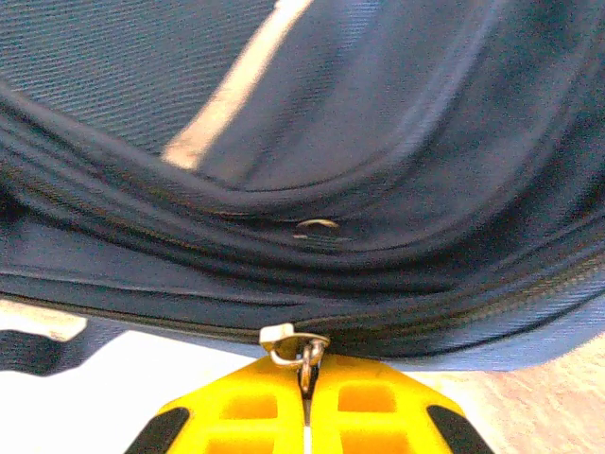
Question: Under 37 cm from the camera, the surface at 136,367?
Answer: Yes.

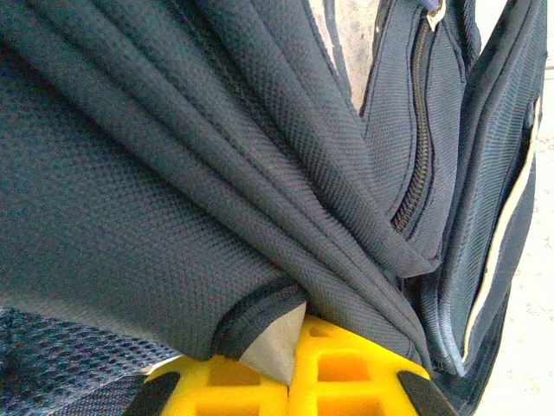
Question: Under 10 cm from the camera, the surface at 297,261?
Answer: Yes.

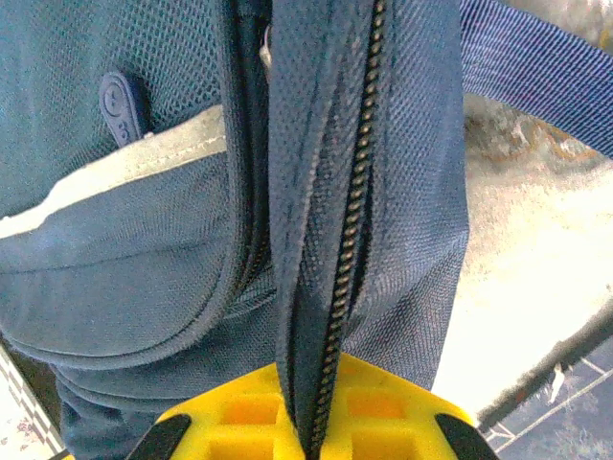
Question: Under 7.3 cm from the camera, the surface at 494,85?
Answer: No.

